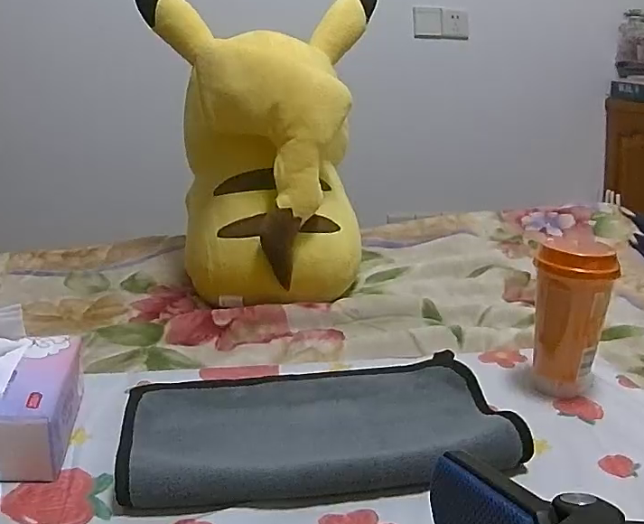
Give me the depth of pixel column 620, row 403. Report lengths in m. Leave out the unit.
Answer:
0.593
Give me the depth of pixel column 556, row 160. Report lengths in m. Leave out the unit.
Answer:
2.107
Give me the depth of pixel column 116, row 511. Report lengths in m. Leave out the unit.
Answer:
0.422
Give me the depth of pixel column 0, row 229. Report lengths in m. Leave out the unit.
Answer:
1.782
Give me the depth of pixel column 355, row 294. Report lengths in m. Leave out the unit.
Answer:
0.957
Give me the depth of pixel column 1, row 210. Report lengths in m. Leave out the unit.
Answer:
1.768
